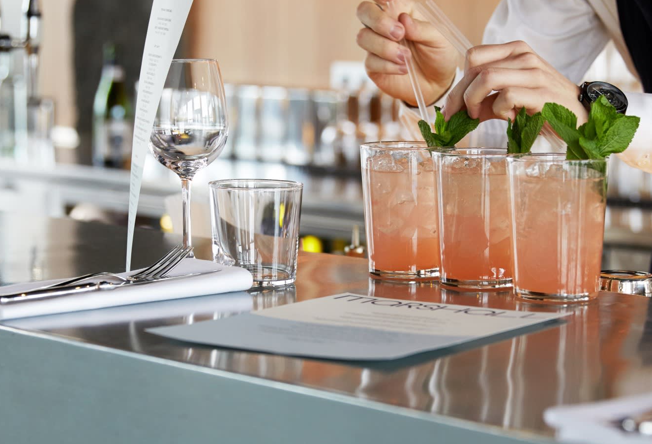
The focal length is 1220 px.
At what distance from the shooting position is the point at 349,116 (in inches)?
141

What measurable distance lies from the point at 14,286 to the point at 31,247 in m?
0.30

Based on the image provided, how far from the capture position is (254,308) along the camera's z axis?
100 cm

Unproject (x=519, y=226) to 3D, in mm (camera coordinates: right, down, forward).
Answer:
(162, 4, 1023)

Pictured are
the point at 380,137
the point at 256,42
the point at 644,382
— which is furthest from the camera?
the point at 256,42

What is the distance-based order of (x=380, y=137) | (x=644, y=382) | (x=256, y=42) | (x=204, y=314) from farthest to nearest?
(x=256, y=42)
(x=380, y=137)
(x=204, y=314)
(x=644, y=382)

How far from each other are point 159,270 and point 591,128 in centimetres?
39

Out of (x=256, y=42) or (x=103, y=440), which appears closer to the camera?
(x=103, y=440)

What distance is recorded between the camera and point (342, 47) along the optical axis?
383 centimetres

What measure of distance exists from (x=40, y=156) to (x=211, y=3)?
820 mm

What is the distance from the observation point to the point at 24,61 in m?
4.48

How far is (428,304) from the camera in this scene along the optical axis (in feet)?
3.33

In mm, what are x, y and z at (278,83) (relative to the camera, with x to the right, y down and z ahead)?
(-154, -449, 3987)

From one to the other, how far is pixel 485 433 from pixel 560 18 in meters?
1.33

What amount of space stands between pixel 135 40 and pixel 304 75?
66 centimetres

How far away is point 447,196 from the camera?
3.55 ft

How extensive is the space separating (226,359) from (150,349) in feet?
0.20

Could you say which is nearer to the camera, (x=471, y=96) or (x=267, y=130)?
(x=471, y=96)

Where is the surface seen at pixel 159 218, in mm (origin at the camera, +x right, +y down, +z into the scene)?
(-432, -9, 3165)

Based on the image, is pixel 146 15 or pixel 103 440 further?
pixel 146 15

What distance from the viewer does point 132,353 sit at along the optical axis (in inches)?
32.7

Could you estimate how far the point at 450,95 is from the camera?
1.15 metres

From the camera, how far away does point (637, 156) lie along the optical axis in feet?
4.63
